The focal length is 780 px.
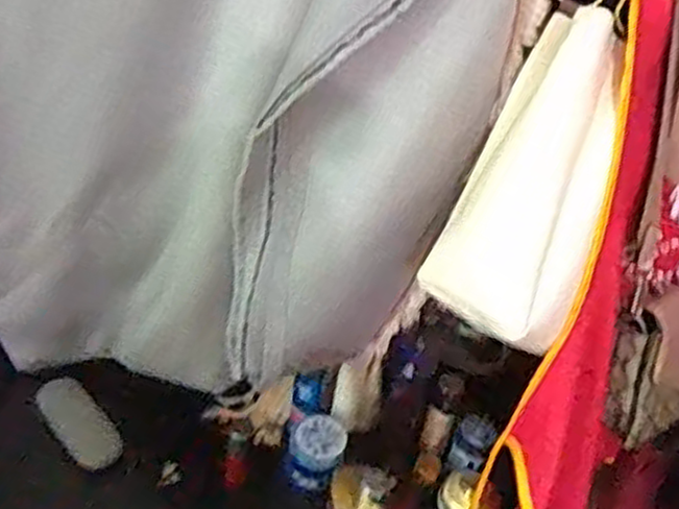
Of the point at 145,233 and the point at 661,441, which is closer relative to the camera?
the point at 145,233

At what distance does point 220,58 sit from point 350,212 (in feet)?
0.662

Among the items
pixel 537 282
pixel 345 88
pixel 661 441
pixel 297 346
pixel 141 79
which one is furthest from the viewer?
pixel 661 441

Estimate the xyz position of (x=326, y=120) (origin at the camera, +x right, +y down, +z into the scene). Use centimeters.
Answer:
(-1.1, -12.0, 69.4)

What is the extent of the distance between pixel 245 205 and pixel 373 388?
0.291 m

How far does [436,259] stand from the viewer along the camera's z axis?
654mm

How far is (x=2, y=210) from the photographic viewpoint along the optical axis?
96.7 cm

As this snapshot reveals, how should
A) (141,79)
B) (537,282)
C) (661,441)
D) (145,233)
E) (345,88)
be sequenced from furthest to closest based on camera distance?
1. (661,441)
2. (145,233)
3. (141,79)
4. (345,88)
5. (537,282)

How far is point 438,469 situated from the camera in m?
0.901

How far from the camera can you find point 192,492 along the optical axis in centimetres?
97.2

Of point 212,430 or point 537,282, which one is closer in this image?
point 537,282

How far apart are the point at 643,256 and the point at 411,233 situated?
0.195 m

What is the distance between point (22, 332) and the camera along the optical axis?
107.7 centimetres

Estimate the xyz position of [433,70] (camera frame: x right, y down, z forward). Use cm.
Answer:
(7.8, -15.4, 65.4)

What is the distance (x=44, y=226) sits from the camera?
0.959 meters

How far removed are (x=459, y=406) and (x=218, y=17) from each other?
0.503m

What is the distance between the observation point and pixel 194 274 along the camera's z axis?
2.865 ft

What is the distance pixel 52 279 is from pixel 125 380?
6.62 inches

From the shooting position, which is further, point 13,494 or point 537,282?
point 13,494

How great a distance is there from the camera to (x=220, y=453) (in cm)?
98.5

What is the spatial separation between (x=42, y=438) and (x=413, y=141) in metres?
0.654

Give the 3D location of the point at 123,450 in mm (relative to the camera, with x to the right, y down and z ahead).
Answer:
(-282, 255, 1001)

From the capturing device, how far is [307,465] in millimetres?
844
